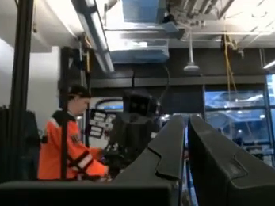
[request] I need to know which is nearer the camera, the spot at pixel (41, 75) or the spot at pixel (235, 148).
[reply] spot at pixel (235, 148)
[request] Distance of the spot at pixel (235, 148) relative to the spot at pixel (211, 130)? Answer in inches. Just the number.
[reply] 0.5
[request] Could you estimate how far the spot at pixel (238, 135) is from the camera? Answer in inches. Just the number.
[reply] 185.0
